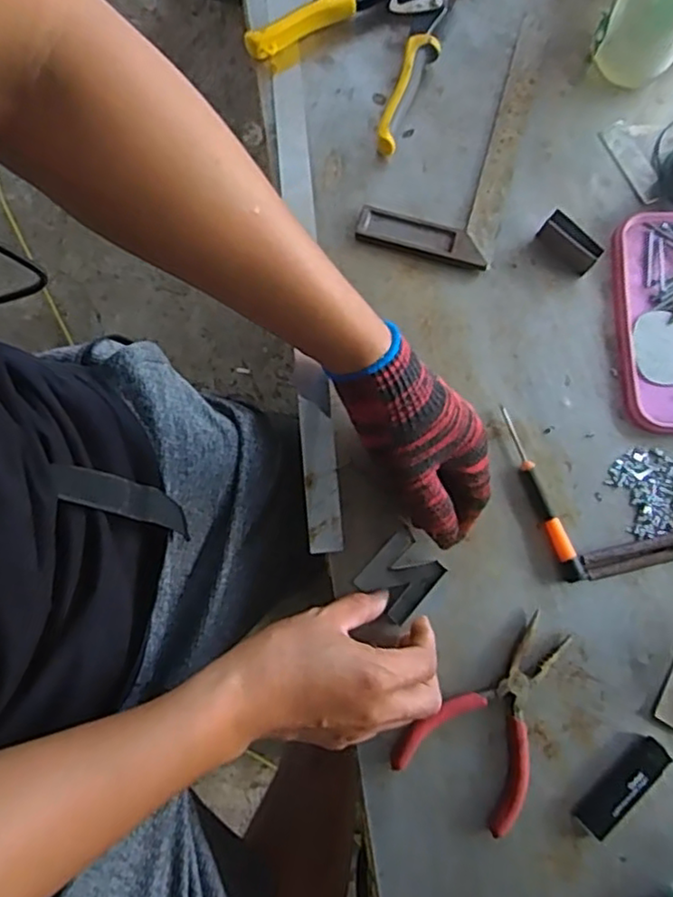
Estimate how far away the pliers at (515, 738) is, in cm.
47.8
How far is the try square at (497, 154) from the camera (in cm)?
56.8
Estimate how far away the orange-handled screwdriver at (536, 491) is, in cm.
51.0
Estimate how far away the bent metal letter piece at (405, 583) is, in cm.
49.3
